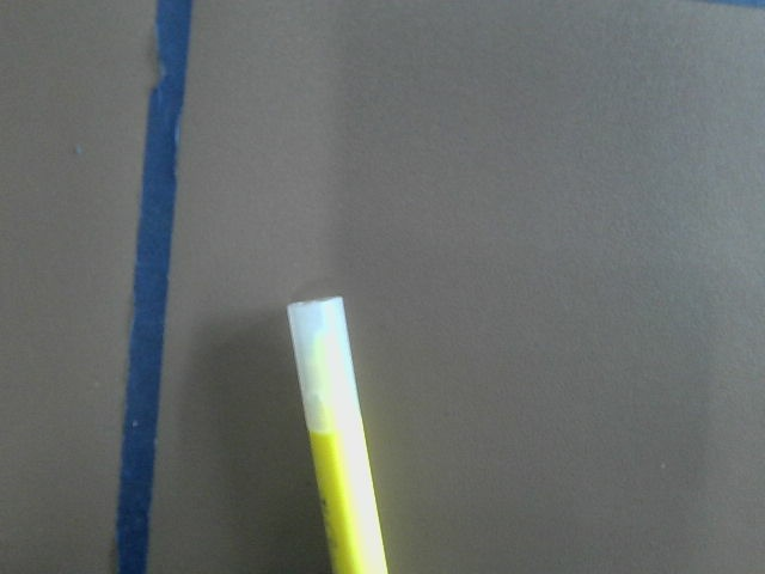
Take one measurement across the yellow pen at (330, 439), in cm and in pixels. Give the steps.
Actual size ≈ 1.4 cm
Edge pixels: (311, 443), (363, 434)
Size in the image = √((363 - 311)² + (443 - 434)²) = 53 px
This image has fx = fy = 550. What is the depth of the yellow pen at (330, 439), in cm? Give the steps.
Distance from the camera = focal length · actual size / size in the image = 550 · 1.4 / 53 = 14.5 cm
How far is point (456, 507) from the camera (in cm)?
16.5
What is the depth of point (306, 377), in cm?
15.1
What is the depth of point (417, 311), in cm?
16.2
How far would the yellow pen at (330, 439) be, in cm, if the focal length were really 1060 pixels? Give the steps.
Distance from the camera = focal length · actual size / size in the image = 1060 · 1.4 / 53 = 28.0 cm
